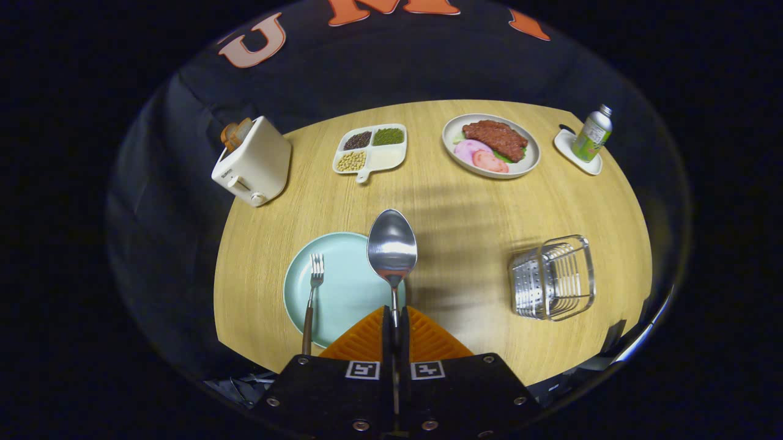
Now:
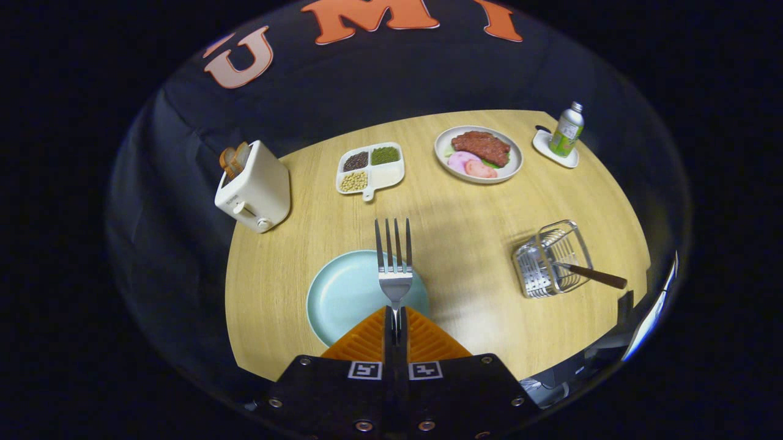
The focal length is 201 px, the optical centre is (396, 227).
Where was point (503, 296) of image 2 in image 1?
[488, 305]
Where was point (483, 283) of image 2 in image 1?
[469, 288]
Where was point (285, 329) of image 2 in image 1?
[264, 306]
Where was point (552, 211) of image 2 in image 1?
[563, 219]
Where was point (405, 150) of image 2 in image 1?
[411, 133]
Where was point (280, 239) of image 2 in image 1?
[272, 215]
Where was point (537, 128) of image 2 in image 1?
[560, 127]
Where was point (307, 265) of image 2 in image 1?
[292, 244]
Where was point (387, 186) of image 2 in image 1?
[385, 168]
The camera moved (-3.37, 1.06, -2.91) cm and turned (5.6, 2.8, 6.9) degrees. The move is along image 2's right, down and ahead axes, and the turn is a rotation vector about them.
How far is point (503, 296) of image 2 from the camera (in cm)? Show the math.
In image 1: (488, 305)
Lens distortion: too large to triangulate
Depth ~ 26.9 cm
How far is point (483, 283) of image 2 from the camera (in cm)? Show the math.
In image 1: (469, 288)
Lens distortion: too large to triangulate
Depth ~ 28.7 cm
